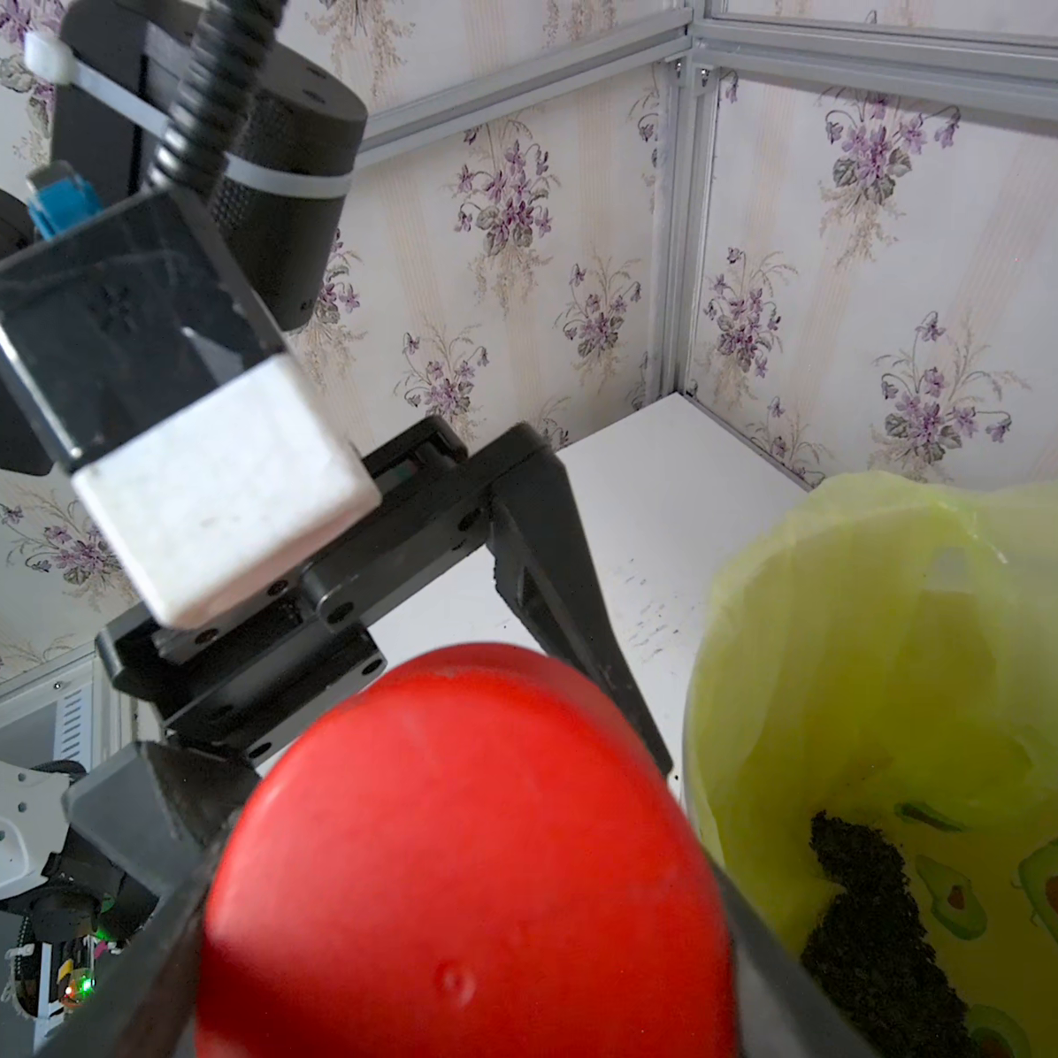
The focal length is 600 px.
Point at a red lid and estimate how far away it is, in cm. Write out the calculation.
Position in the image: (466, 893)
Edge pixels: (226, 853), (701, 853)
Size in pixels = 701 - 226 = 475 px
True size ≈ 5.9 cm
Depth = focal length * true size / size in pixels = 600 * 5.9 / 475 = 7.5 cm
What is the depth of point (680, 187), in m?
0.674
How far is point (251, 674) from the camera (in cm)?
14.8
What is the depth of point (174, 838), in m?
0.125
